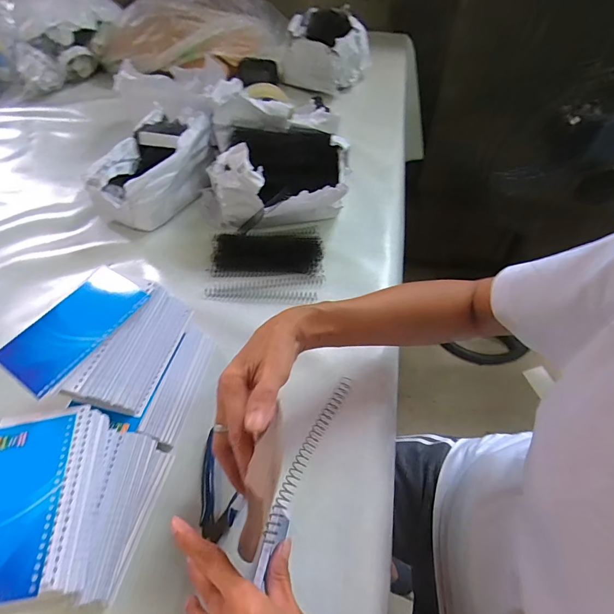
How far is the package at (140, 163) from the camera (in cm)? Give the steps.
Edge pixels: (101, 216), (210, 117)
Physical span ≈ 23.4 cm
Span in pixels = √((210 − 101)² + (216 − 117)²) = 147 px
Focal length ≈ 380 px
Distance from the camera = focal length × physical span / span in pixels = 380 × 23.4 / 147 = 60.5 cm
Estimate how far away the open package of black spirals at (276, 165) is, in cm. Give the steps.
Edge pixels: (206, 169), (348, 168)
Physical span ≈ 21.5 cm
Span in pixels = √((348 − 206)² + (169 − 168)²) = 142 px
Distance from the camera = focal length × physical span / span in pixels = 380 × 21.5 / 142 = 57.5 cm
